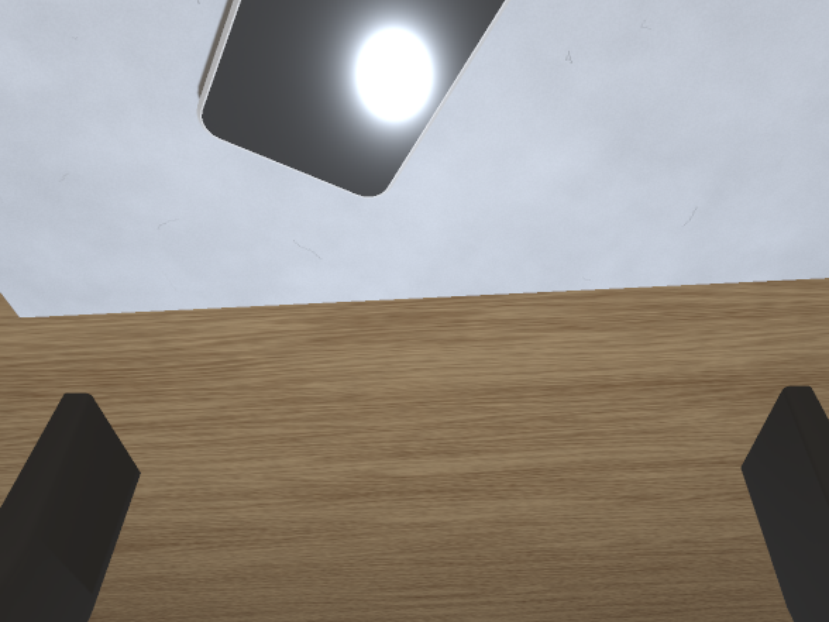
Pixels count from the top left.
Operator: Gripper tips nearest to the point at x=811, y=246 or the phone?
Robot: The phone.
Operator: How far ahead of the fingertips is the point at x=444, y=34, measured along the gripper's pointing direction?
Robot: About 0.153 m.
